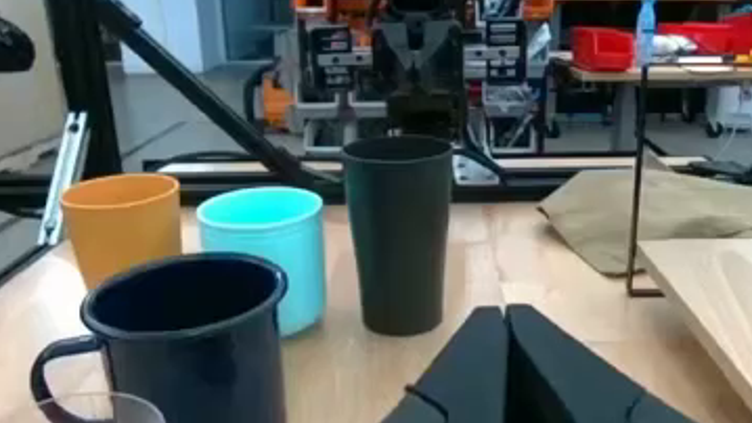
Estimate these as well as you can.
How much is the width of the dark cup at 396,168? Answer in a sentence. The dark cup at 396,168 is approximately 0.063 m in width.
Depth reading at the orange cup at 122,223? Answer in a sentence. The photo places the orange cup at 122,223 at a depth of 0.440 m.
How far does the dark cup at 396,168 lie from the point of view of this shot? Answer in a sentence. The distance between the lens and the dark cup at 396,168 is 0.423 m.
